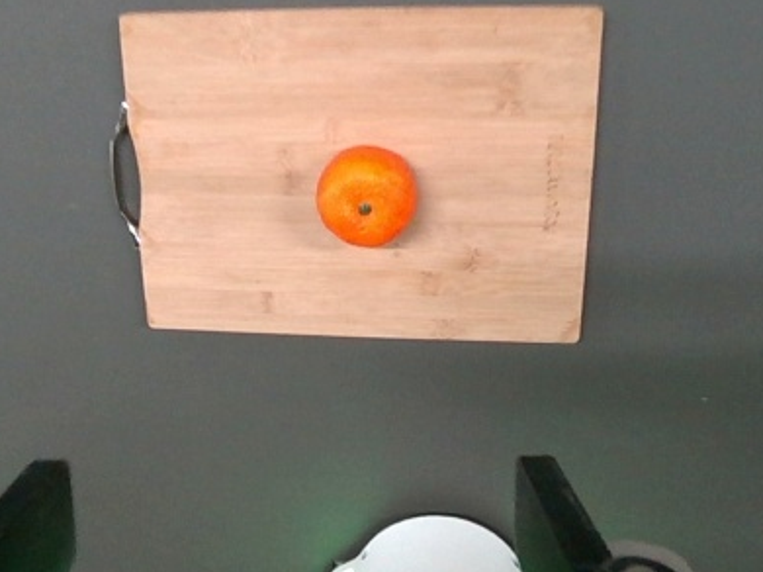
The arm's lateral step to align the jaws with the wooden cutting board near x=245, y=102 is 6 centimeters left.
The fingertips would draw level with the wooden cutting board near x=245, y=102 after a forward move of 38 centimeters.
Before approaching the orange near x=366, y=187, the arm must first move 2 centimeters right and 5 centimeters up.
Along the tool axis, the orange near x=366, y=187 sits beyond the tool tip by 33 centimeters.
